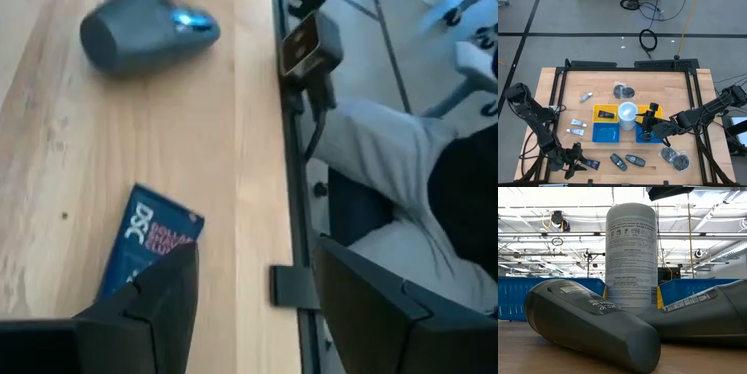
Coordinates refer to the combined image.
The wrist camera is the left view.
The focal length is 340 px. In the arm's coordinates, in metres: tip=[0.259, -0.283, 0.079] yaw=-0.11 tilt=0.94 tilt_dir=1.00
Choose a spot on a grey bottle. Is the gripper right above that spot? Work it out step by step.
Grey bottle: pixel (142, 33)
Going straight down, the gripper lands at: (157, 289)
Gap right in the image ≈ -0.036 m
Gap up in the image ≈ 0.132 m
Image right, in the arm's axes = (cos(yaw), sin(yaw)) = (cos(-0.11), sin(-0.11)) = (0.994, -0.110)
Image up, in the arm's axes = (-sin(yaw), cos(yaw)) = (0.110, 0.994)
Move = gap right × image right + gap up × image up = -0.036 × (0.994, -0.110) + 0.132 × (0.110, 0.994) = (-0.021, 0.135) m
Target = tip + move = (0.259, -0.283) + (-0.021, 0.135) = (0.238, -0.148) m
Distance to move = √((-0.021)² + 0.135²) = 0.137 m
Lined up (within 0.02 m)? 0.137 ≥ 0.02, so no
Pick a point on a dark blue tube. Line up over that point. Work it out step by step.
Dark blue tube: pixel (147, 247)
Going straight down, the gripper lands at: (157, 289)
Gap right in the image ≈ -0.012 m
Gap up in the image ≈ 0.017 m
Image right, in the arm's axes = (cos(yaw), sin(yaw)) = (cos(-0.11), sin(-0.11)) = (0.994, -0.110)
Image up, in the arm's axes = (-sin(yaw), cos(yaw)) = (0.110, 0.994)
Move = gap right × image right + gap up × image up = -0.012 × (0.994, -0.110) + 0.017 × (0.110, 0.994) = (-0.010, 0.018) m
Target = tip + move = (0.259, -0.283) + (-0.010, 0.018) = (0.249, -0.265) m
Distance to move = √((-0.010)² + 0.018²) = 0.021 m
Lined up before the move (within 0.02 m)? 0.021 ≥ 0.02, so no
